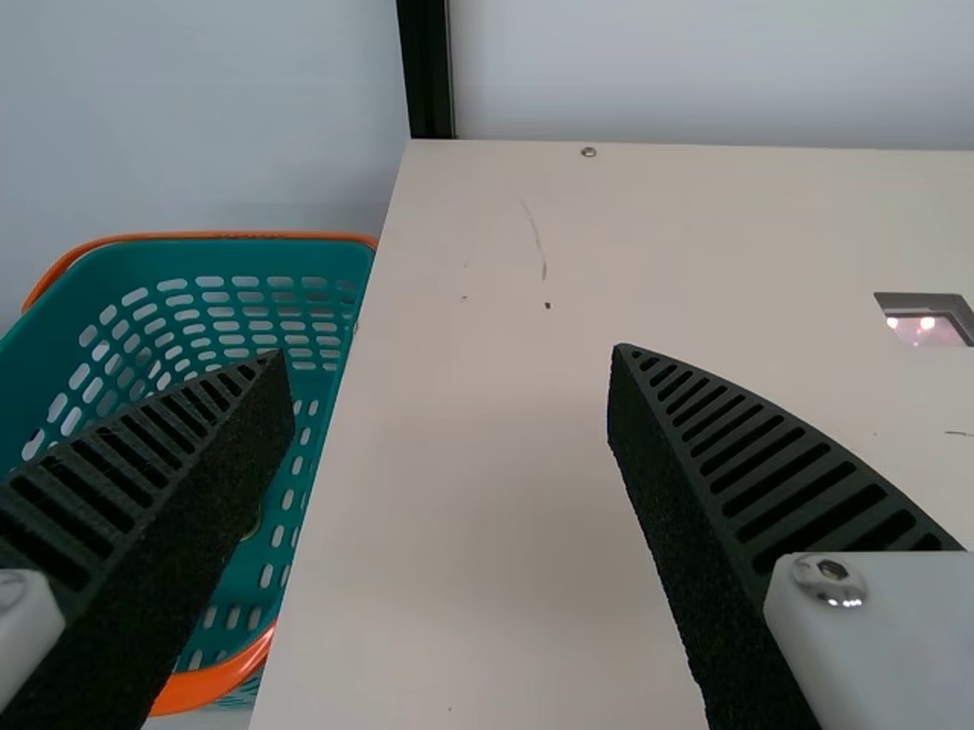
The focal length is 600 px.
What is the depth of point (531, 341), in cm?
38.3
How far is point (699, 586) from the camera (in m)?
0.087
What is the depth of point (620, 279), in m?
0.422
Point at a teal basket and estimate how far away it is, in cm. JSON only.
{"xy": [154, 312], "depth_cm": 56.7}
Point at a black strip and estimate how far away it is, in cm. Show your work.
Position in the image: (423, 29)
Edge pixels: (404, 70), (449, 67)
Apparent size = √((449 - 404)² + (70 - 67)²) = 45 px
Real size ≈ 3.8 cm
Distance from the camera = focal length · real size / apparent size = 600 · 3.8 / 45 = 50.7 cm
